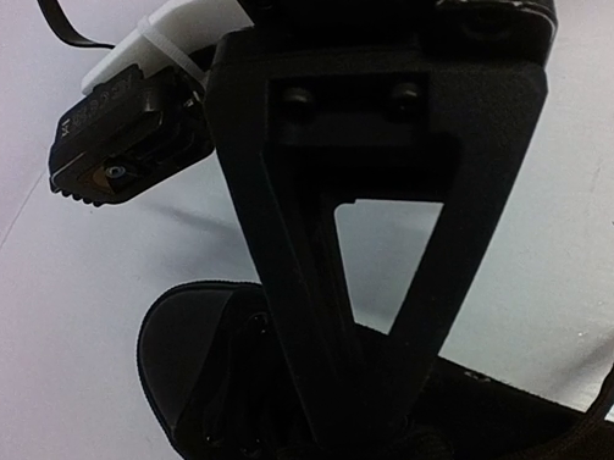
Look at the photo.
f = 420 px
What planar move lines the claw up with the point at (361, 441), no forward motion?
left: 0.0 centimeters, up: 1.5 centimeters

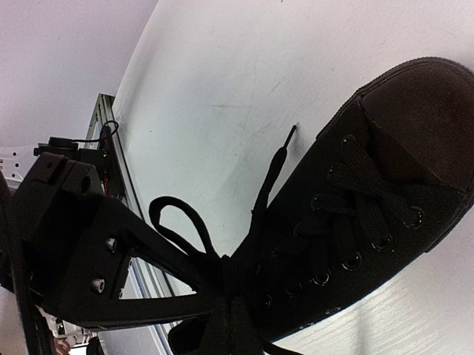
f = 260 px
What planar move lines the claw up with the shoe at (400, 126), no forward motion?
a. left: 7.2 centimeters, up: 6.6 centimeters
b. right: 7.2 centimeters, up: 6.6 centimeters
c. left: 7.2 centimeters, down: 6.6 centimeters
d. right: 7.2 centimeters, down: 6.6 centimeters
b

